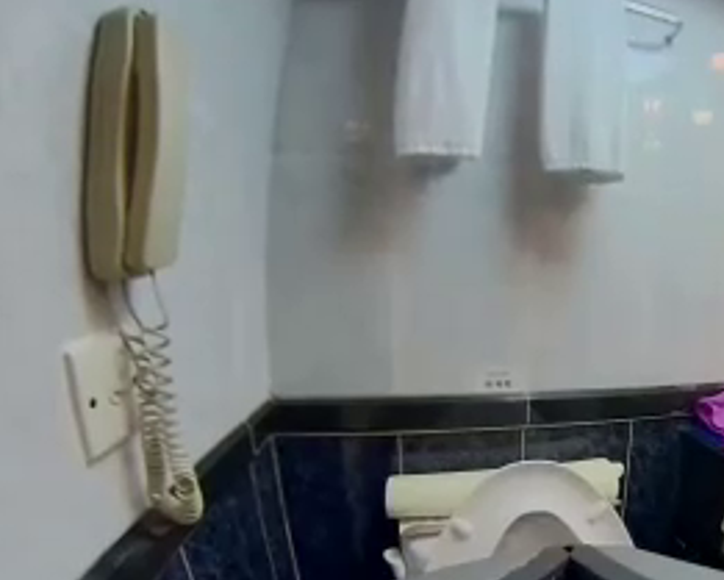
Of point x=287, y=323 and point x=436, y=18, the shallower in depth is point x=436, y=18.
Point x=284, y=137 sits 759 millimetres from the camera.
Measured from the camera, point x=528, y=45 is 684 millimetres away.
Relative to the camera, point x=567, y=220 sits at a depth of 687 millimetres.
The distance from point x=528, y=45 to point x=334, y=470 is 853 millimetres.
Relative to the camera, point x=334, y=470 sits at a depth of 774 millimetres.
